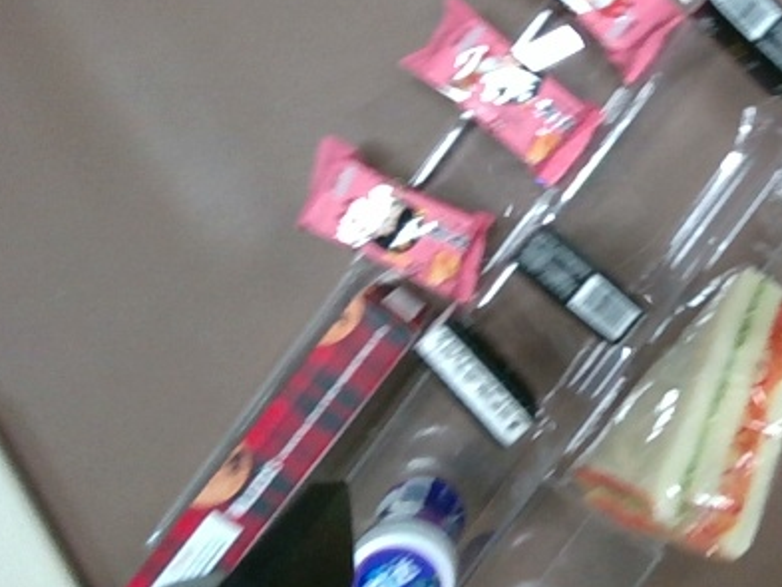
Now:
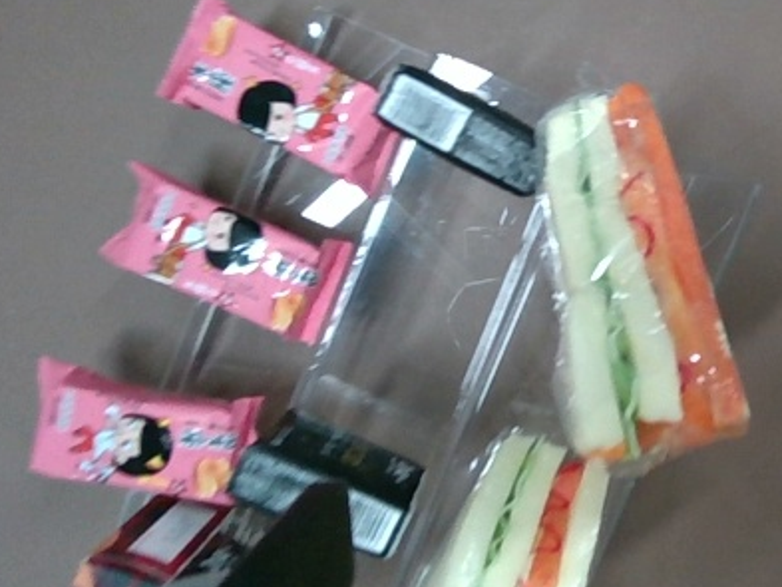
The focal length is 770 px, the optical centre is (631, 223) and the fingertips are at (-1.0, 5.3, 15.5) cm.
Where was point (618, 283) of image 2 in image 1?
out of view
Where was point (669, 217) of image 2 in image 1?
out of view
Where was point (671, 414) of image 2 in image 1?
out of view
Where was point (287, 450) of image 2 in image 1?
[562, 242]
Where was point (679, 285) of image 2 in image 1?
out of view
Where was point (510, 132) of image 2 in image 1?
out of view
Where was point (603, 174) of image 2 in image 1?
out of view
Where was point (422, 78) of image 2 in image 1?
out of view
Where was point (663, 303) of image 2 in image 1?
out of view
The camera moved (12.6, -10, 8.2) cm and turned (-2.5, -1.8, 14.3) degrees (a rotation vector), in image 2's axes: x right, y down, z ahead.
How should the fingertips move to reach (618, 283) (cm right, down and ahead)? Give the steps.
In image 1: out of view, so can't triangulate
Depth ≈ 24.8 cm
Right of the camera = (x - centre x) · depth / focal length = (618 - 631) · 24.8 / 770 = -0.4 cm
Down from the camera = (y - centre y) · depth / focal length = (283 - 223) · 24.8 / 770 = 1.9 cm
From the fingertips = (right, down, depth) - fingertips = (-0.4, 1.9, 24.8) - (-1.0, 5.3, 15.5) = (0.6, -3.4, 9.3) cm
Between the fingers? no
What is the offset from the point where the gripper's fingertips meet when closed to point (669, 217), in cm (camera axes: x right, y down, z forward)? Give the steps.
In image 1: out of view, so can't triangulate
Depth ≈ 26.6 cm
Right of the camera = (x - centre x) · depth / focal length = (669 - 631) · 26.6 / 770 = 1.3 cm
Down from the camera = (y - centre y) · depth / focal length = (217 - 223) · 26.6 / 770 = -0.2 cm
From the fingertips = (right, down, depth) - fingertips = (1.3, -0.2, 26.6) - (-1.0, 5.3, 15.5) = (2.3, -5.5, 11.1) cm
Between the fingers? no
